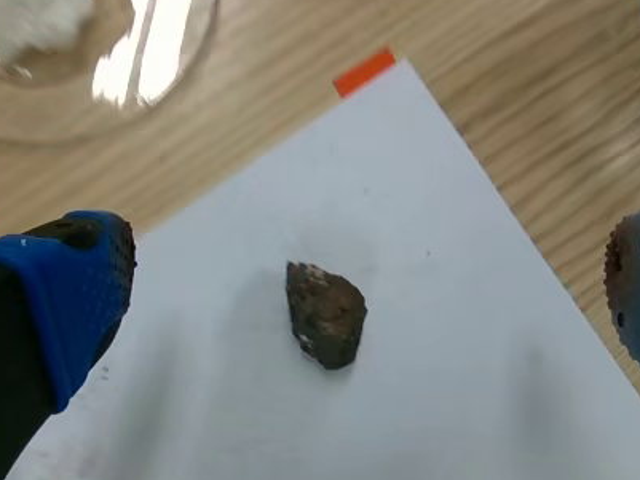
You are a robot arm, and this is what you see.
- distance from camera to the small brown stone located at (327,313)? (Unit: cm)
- 15 cm
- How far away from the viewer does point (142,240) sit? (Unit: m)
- 0.16 m
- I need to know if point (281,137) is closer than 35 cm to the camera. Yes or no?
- yes
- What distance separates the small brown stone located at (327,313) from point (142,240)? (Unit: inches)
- 2 in
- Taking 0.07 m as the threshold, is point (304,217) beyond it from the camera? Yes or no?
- yes
